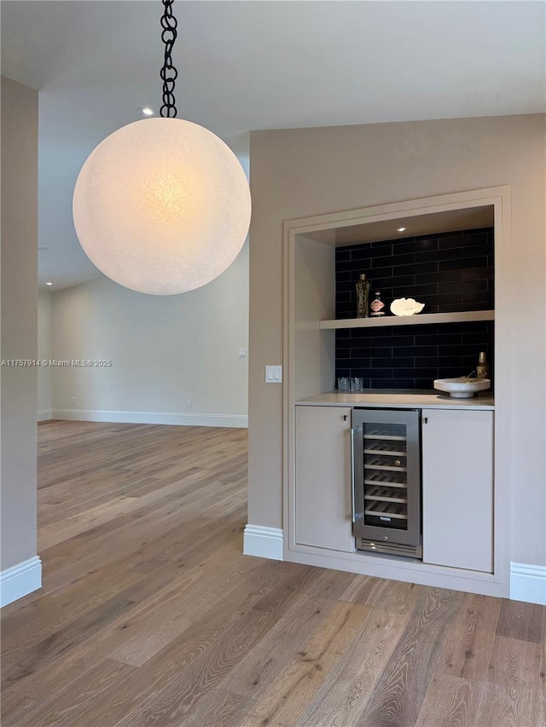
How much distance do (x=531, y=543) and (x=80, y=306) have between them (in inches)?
363

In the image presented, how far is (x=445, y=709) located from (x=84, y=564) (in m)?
2.14

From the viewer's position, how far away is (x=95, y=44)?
6.75 feet

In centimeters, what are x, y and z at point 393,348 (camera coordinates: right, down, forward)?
(85, -11, 331)

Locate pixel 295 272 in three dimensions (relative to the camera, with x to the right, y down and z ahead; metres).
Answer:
(0.14, -0.57, 2.95)

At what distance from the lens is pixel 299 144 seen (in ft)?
9.63

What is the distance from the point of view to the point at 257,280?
3.05 metres

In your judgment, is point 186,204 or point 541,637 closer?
point 186,204

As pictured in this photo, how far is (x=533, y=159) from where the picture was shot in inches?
93.5

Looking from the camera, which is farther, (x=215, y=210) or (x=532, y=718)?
(x=532, y=718)

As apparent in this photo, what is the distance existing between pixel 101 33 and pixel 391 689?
9.36 ft

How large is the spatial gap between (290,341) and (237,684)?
5.88ft

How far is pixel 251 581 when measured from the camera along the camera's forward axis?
264cm

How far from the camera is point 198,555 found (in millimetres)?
3012

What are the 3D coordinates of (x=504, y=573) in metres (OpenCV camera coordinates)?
(1.19, 1.07, 2.42)

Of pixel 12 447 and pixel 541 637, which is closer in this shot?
pixel 541 637

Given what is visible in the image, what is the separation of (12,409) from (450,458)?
233 cm

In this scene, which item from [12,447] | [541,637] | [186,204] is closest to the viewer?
[186,204]

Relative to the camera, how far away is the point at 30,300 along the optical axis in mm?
2551

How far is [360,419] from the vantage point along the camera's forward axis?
274cm

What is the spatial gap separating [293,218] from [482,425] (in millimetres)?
1641

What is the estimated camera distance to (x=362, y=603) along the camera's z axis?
2391mm

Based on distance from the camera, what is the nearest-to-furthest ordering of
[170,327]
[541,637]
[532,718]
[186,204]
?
[186,204] → [532,718] → [541,637] → [170,327]
